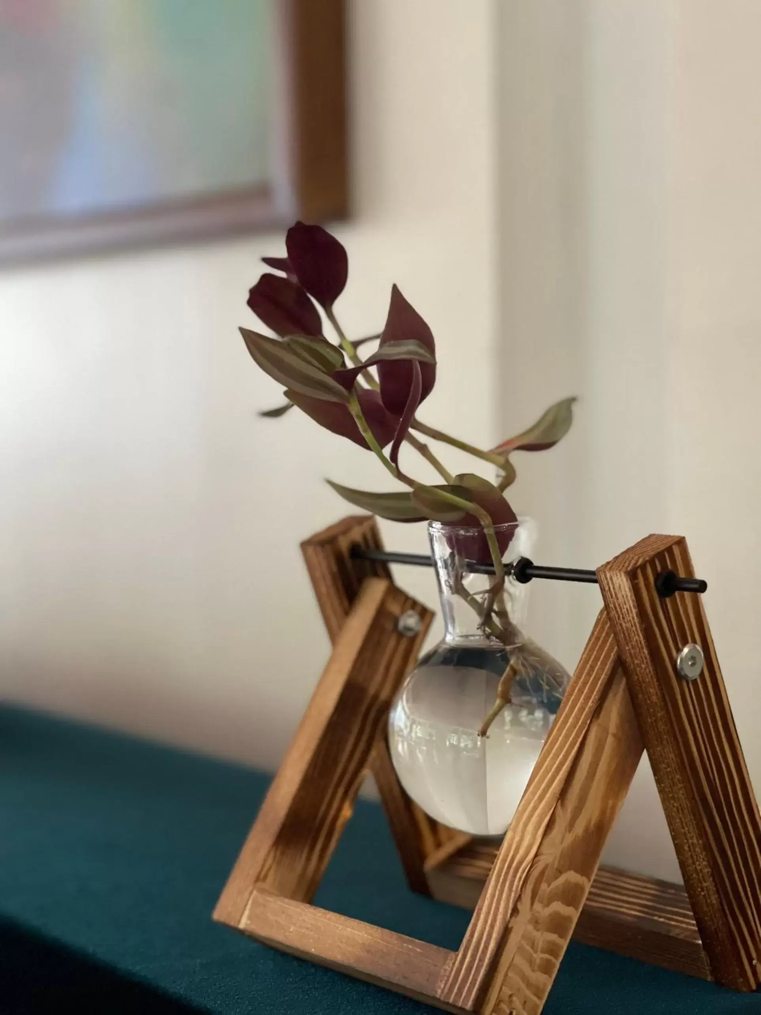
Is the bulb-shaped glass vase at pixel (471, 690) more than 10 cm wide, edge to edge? no
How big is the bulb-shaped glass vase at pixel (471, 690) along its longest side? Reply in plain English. My estimate is 10 cm.
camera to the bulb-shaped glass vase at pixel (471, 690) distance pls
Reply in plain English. I'd say 47 cm.
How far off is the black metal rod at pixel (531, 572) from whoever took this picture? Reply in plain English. Approximately 47 cm.
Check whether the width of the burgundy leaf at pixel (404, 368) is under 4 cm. yes
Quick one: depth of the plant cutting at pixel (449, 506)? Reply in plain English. Estimated at 46 cm.
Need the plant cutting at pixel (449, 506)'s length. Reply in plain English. I make the plant cutting at pixel (449, 506) about 19 cm.
